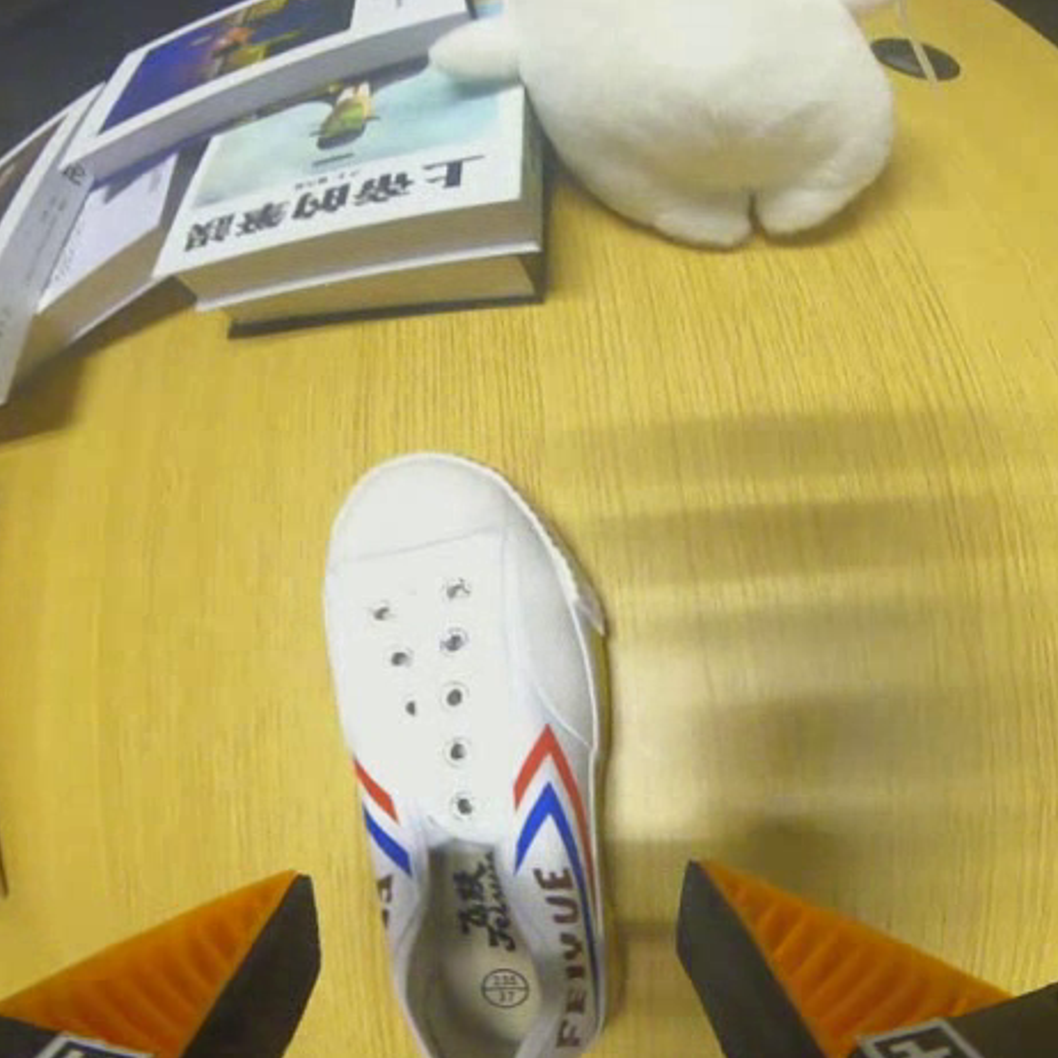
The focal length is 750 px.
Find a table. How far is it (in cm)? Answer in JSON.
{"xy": [976, 605], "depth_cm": 23.0}
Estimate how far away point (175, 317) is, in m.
0.371
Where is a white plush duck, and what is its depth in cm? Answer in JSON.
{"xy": [699, 56], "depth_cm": 18.8}
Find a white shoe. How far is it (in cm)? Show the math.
Location: (468, 743)
Endpoints: (357, 804), (606, 763)
Size in pixels = sqrt((606 - 357)**2 + (804 - 763)**2) = 252 px
True size ~ 7.8 cm
Distance from the camera = focal length * true size / size in pixels = 750 * 7.8 / 252 = 23.2 cm
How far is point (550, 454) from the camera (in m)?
0.287
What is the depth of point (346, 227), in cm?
25.5
